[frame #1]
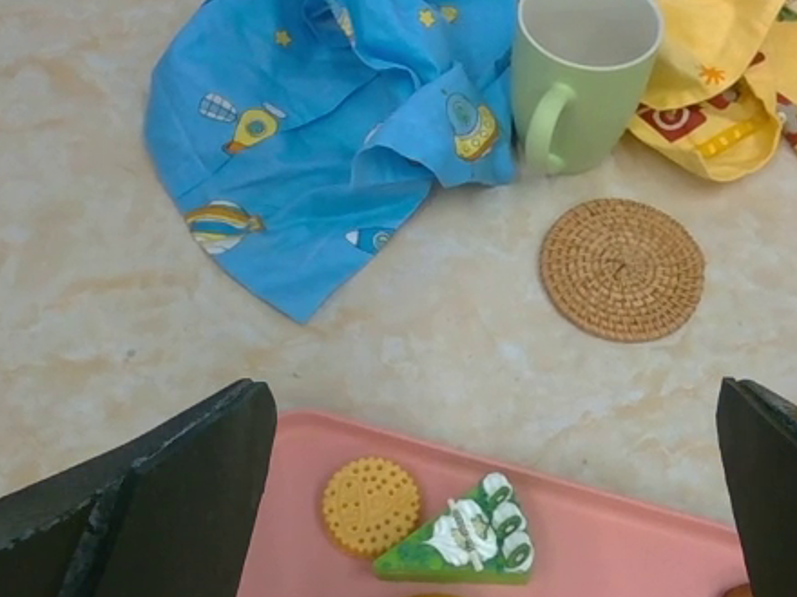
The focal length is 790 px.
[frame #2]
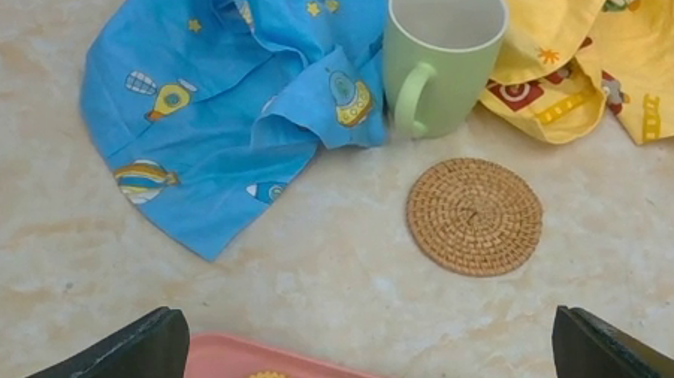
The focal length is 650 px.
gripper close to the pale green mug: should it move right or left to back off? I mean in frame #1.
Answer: Left
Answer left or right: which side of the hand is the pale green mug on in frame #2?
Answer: Right
